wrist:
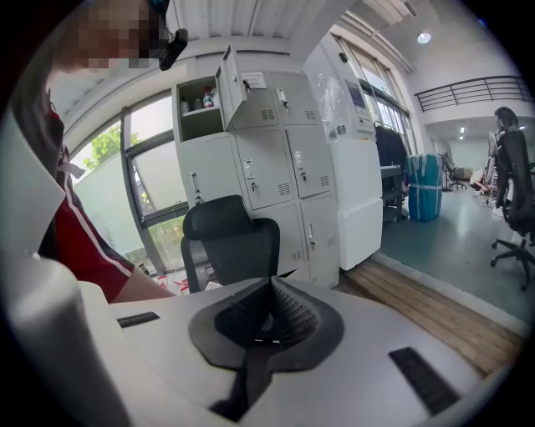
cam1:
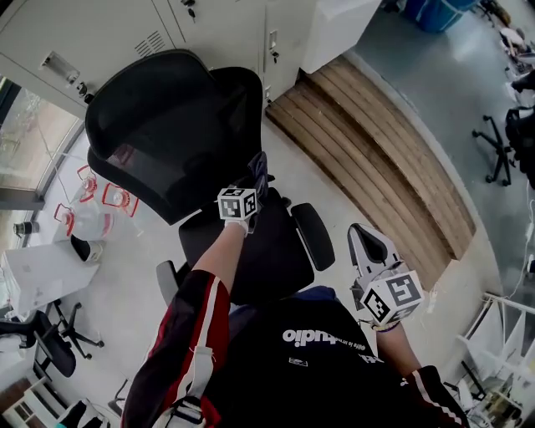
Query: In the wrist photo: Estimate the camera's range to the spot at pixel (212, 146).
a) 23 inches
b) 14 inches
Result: a
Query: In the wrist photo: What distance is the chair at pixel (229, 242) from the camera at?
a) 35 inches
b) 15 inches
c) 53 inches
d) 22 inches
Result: d
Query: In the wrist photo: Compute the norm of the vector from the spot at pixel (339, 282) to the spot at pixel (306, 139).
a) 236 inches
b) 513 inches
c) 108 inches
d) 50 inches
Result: d
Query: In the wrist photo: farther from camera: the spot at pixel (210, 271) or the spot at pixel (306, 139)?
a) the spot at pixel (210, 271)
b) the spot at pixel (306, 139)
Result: b
